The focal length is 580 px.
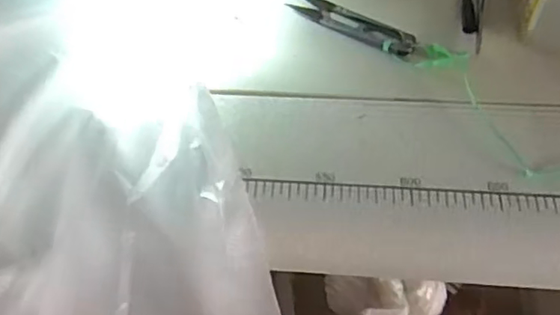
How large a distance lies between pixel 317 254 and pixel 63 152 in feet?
0.516

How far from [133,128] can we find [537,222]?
24.0 cm

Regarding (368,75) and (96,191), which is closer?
(96,191)

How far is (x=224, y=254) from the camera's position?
32.5 cm

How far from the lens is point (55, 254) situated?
30.0 centimetres

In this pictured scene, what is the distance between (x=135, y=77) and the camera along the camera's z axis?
37.3 cm

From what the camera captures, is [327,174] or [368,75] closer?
[327,174]

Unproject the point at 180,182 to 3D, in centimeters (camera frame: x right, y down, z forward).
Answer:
(-5.6, 1.4, 32.9)

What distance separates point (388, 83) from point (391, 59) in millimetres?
19

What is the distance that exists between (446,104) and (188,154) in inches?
6.51

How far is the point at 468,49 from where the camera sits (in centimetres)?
39.4

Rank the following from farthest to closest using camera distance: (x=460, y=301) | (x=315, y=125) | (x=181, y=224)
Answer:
(x=460, y=301) → (x=315, y=125) → (x=181, y=224)

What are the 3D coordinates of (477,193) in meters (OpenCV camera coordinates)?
(0.114, 0.021, 0.338)

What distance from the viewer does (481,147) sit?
35.0 centimetres

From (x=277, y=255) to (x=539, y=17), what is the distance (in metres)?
0.230

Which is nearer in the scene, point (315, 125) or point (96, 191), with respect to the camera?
point (96, 191)

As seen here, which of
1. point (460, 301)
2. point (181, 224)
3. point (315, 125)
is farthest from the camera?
point (460, 301)

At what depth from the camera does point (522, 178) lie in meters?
0.340

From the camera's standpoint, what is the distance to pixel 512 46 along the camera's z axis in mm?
399

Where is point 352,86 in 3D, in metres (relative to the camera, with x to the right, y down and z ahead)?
(0.049, -0.048, 0.390)

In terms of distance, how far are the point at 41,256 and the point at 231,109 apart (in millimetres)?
144

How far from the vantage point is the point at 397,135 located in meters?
0.362

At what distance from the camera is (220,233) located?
32.6 centimetres
